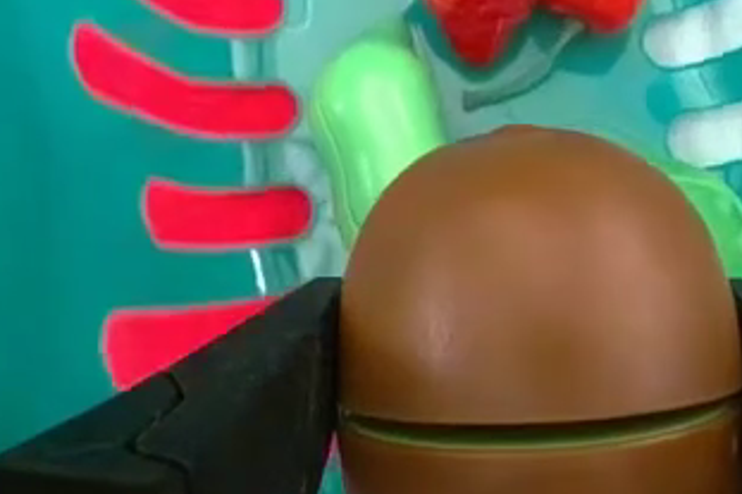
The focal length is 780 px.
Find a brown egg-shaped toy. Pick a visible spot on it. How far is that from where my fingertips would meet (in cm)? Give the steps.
Where the fingertips would meet: at (534, 315), depth ≈ 11.0 cm
Brown egg-shaped toy: at (542, 349), depth ≈ 7.8 cm
Forward = object depth - fingertip depth = 7.8 - 11.0 = -3.2 cm
Right of the fingertips ≈ -0.2 cm
Down from the fingertips ≈ -0.2 cm
Total distance = √(forward² + right² + down²) = √((-3.2)² + (-0.2)² + (-0.2)²) = 3.2 cm
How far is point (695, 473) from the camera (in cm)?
8.1
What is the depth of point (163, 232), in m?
0.148
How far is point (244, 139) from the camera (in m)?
0.177
